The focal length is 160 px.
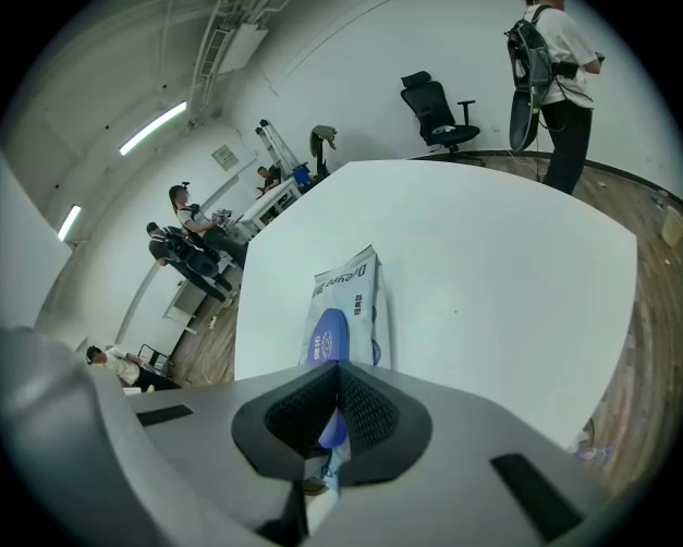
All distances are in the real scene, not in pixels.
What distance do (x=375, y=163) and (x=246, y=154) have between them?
4345 mm

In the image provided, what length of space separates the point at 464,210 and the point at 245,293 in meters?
0.503

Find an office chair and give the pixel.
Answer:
(439, 109)

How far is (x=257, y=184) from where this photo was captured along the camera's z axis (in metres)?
3.558

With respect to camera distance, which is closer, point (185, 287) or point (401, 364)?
point (401, 364)

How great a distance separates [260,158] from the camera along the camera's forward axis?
3288 mm

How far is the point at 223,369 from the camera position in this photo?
56.28 inches

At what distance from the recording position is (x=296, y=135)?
255.3 cm

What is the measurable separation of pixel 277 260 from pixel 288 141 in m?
3.633

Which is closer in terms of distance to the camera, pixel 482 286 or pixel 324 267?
pixel 482 286

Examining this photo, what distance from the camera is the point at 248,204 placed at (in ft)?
11.608

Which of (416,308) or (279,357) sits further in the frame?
(279,357)

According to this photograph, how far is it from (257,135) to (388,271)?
4.355m

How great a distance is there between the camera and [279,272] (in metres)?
0.367

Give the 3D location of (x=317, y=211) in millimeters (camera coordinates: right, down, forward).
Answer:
(-73, -189, 484)

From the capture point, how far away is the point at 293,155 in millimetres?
3006

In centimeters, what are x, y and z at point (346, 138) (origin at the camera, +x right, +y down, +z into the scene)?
(9.5, -220.5, 226.9)

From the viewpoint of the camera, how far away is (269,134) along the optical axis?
8.434ft
